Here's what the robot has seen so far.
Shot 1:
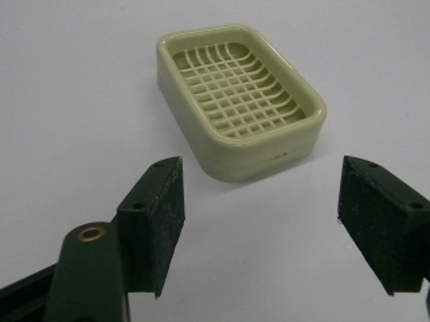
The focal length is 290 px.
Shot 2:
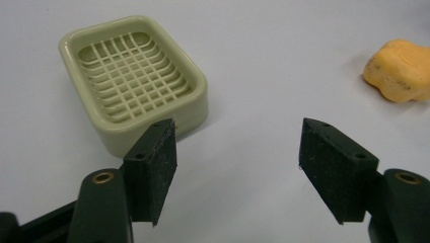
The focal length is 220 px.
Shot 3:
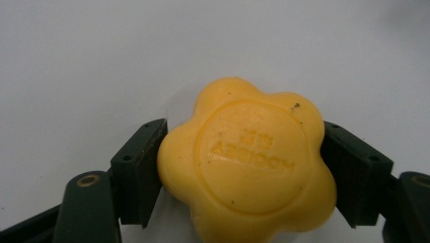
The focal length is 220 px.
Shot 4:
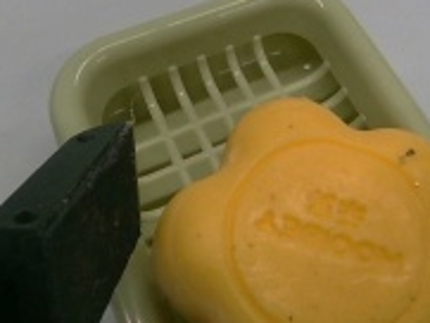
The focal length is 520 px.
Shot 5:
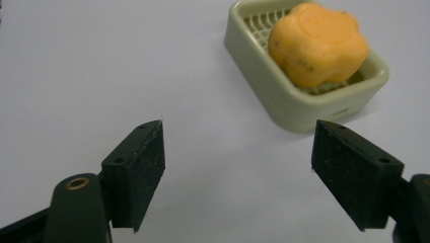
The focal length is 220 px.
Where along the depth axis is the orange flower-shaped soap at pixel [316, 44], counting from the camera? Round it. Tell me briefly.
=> 0.14 meters from the camera.
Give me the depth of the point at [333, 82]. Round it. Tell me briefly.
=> 0.16 meters, roughly.
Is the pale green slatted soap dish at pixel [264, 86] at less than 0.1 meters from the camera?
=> No.
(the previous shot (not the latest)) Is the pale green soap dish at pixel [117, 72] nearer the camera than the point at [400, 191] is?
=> No.
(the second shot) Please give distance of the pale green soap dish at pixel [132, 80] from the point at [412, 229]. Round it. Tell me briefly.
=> Roughly 0.18 meters in a straight line.
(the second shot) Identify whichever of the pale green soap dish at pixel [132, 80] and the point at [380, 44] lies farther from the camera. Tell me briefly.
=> The point at [380, 44] sits farther back.
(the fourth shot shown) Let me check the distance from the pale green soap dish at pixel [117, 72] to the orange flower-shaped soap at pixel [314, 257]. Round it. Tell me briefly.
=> It's about 0.07 meters.
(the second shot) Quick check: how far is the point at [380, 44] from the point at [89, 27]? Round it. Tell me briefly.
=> Roughly 0.32 meters.
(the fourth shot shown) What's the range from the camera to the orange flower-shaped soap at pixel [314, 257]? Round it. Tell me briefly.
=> Looks like 0.09 meters.
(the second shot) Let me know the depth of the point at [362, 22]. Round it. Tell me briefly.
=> Estimated at 0.29 meters.
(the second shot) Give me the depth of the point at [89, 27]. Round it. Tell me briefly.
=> Depth: 0.19 meters.
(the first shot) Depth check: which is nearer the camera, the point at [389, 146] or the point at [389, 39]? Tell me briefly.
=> Pretty sure it's the point at [389, 146].
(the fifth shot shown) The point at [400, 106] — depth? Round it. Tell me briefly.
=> 0.18 meters or so.
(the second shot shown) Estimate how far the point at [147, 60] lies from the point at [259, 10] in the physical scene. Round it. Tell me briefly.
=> Close to 0.18 meters.
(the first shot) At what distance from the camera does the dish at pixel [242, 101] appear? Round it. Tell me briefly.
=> The camera is 0.20 meters from the dish at pixel [242, 101].
